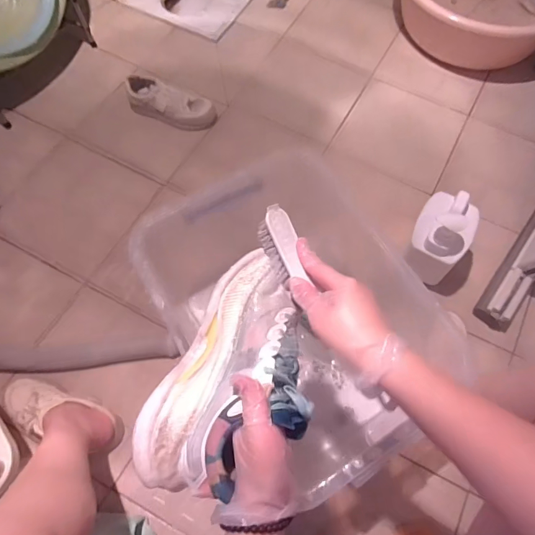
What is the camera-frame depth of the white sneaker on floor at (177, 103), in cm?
106.7
